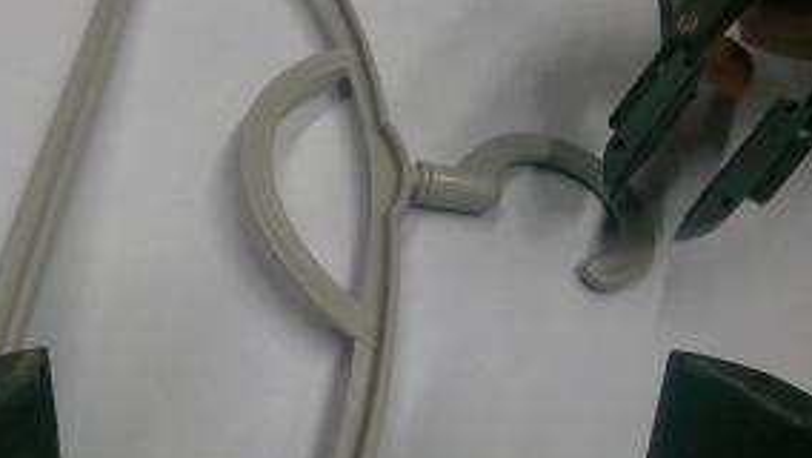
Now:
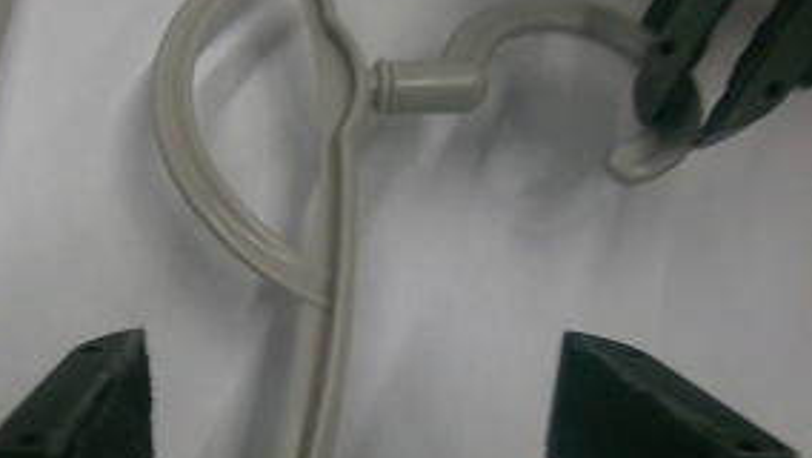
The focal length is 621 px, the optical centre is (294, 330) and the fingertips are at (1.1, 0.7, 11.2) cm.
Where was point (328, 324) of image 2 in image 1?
[377, 361]
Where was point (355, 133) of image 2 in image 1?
[401, 215]
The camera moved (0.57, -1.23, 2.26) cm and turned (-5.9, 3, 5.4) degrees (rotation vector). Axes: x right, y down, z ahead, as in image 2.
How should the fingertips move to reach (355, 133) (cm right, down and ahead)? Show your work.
Same point in image 1: (401, 215)
Lens distortion: small
With the camera's turn undone = (401, 215) rotated by (5.9, -3, -5.4) degrees = (356, 140)
Shift in y = 140 - 133 = 7 px, too small to triangulate
Depth ≈ 16.6 cm
Right of the camera = (x - centre x) × depth / focal length = (355 - 294) × 16.6 / 621 = 1.6 cm
Down from the camera = (y - centre y) × depth / focal length = (133 - 330) × 16.6 / 621 = -5.3 cm
From the fingertips = (right, down, depth) - fingertips = (1.6, -5.3, 16.6) - (1.1, 0.7, 11.2) = (0.5, -6.0, 5.4) cm
Between the fingers? no
